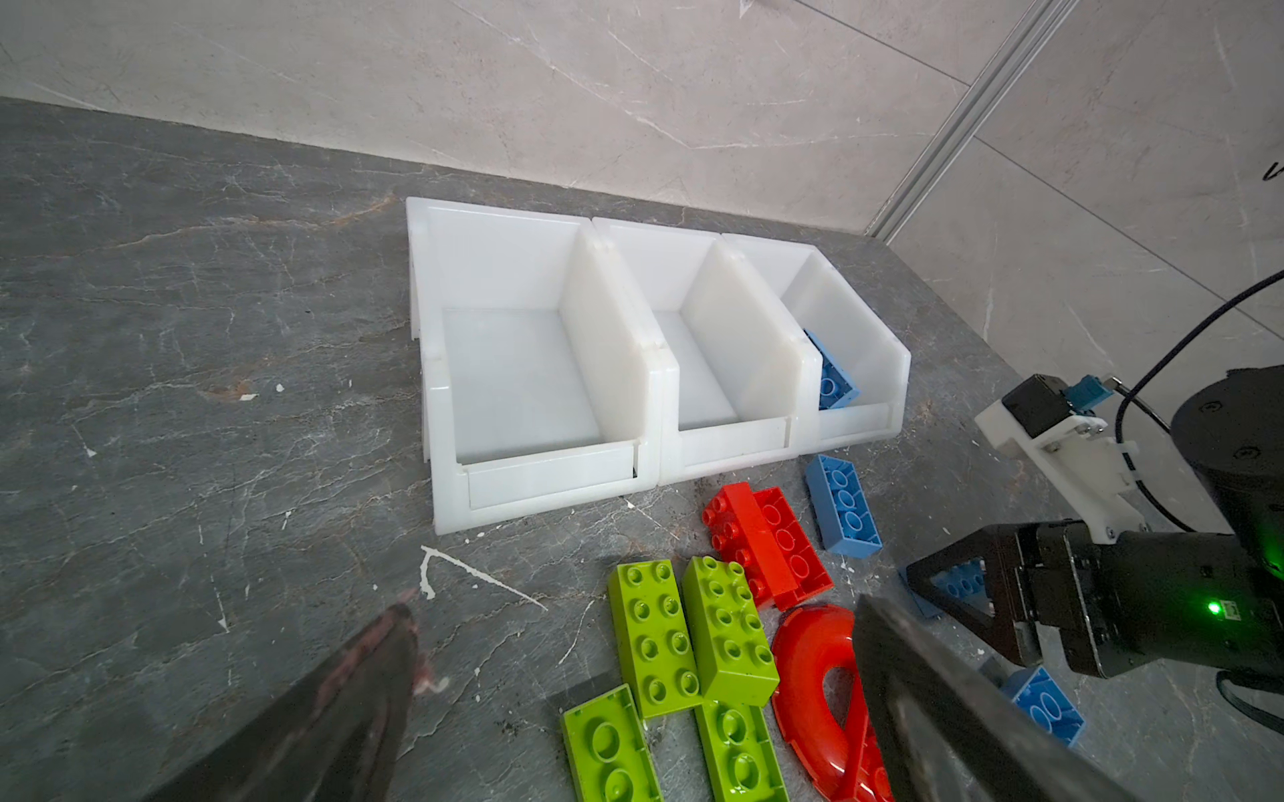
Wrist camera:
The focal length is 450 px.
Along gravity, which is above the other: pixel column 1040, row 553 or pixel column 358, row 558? Pixel column 1040, row 553
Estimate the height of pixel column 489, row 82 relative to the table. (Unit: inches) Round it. 3 in
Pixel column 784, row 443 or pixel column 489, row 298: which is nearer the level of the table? Pixel column 489, row 298
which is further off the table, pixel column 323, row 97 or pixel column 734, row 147 Pixel column 734, row 147
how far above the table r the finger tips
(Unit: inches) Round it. 6 in
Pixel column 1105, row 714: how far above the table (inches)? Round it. 0 in
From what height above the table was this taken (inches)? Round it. 10 in
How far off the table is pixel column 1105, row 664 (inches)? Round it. 3 in
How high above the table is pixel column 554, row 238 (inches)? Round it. 3 in
